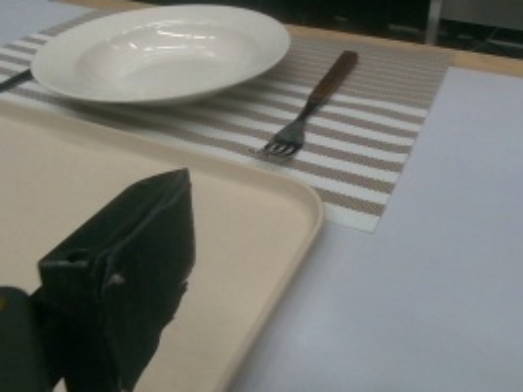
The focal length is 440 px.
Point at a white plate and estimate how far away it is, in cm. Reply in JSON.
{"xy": [152, 55], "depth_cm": 42.7}
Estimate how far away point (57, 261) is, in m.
0.060
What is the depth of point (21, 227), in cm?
24.8
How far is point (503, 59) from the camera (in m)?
0.495
